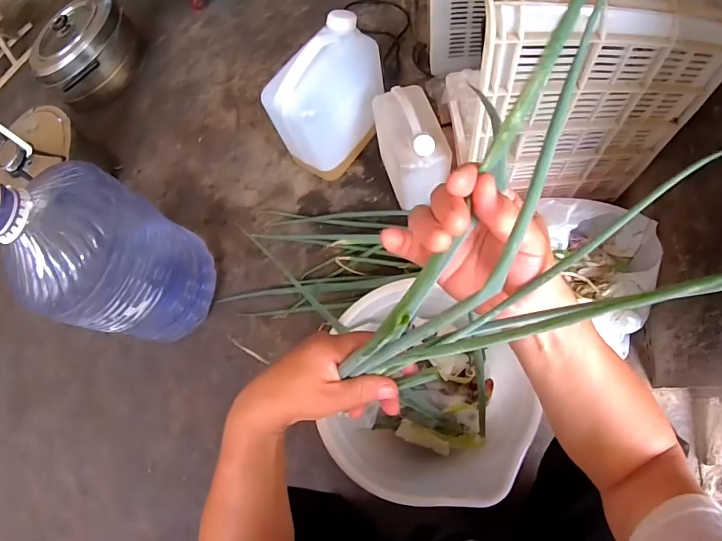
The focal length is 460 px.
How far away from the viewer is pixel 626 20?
33.4cm

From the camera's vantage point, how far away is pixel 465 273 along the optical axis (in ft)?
0.99

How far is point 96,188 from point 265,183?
0.41 metres

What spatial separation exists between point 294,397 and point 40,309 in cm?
42.2

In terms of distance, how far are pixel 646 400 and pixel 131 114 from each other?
1.18 m

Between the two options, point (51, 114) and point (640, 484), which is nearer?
point (640, 484)

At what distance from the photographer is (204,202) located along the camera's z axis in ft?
2.98

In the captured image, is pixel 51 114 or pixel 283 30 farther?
pixel 283 30

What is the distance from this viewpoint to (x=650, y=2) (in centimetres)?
32.0

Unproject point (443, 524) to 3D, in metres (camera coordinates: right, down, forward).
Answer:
(0.112, 0.352, 0.557)

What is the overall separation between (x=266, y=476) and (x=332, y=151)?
54.7 centimetres

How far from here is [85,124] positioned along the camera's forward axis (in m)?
1.02

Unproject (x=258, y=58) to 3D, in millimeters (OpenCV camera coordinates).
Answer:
(-238, -489, 954)

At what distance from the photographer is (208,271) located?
2.631 ft

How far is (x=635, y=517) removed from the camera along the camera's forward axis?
0.864ft

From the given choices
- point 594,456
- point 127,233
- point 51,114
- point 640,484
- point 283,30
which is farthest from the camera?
point 283,30

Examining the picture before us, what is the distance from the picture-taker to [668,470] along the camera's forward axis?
269 mm

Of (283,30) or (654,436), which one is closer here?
(654,436)

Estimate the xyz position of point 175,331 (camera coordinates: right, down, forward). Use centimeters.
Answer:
(-34.5, 11.0, 79.4)

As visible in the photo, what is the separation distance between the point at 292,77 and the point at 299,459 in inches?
24.93

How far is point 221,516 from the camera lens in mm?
334

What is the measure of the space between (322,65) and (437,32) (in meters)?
0.26

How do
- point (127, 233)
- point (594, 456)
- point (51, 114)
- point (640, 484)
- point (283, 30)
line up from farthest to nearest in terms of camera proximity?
point (283, 30)
point (51, 114)
point (127, 233)
point (594, 456)
point (640, 484)
